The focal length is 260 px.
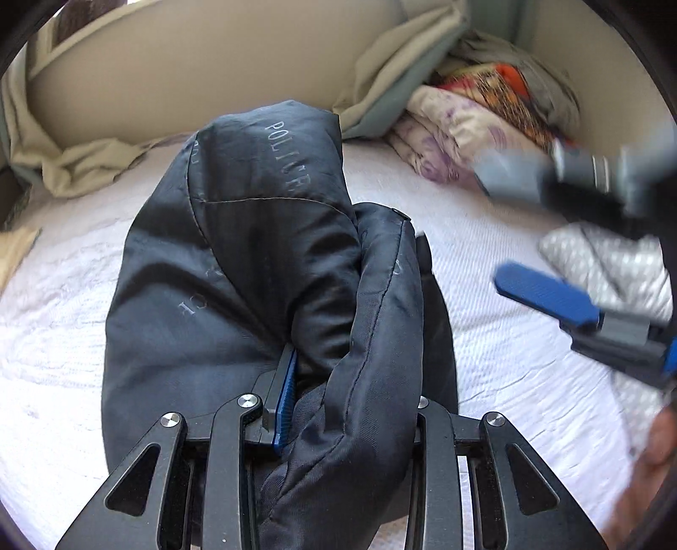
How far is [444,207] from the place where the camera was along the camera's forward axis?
42.8 centimetres

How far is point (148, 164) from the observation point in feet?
1.635

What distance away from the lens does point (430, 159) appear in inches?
18.47

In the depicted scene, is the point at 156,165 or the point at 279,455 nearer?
the point at 279,455

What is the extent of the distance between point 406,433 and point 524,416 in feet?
0.832

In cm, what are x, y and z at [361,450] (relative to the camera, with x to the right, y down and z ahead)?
(0.8, 4.5, 6.1)

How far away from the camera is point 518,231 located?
0.417 m

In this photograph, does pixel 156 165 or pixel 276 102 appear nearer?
pixel 156 165

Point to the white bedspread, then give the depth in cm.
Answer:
[499,380], 23.1 cm

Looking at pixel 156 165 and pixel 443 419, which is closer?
pixel 443 419

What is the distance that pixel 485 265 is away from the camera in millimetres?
342

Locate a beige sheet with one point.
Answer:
(77, 160)

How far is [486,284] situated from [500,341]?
90mm

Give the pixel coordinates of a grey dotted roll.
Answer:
[601,259]

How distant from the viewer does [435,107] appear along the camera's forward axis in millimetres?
398

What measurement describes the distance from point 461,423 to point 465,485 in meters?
0.169

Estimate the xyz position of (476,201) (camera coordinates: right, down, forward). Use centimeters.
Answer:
(30.5, -18.1, 46.3)

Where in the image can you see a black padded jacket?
[238, 287]

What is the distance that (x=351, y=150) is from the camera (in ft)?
1.811

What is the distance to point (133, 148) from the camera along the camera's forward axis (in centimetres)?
50.0

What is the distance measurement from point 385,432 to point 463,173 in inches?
21.51
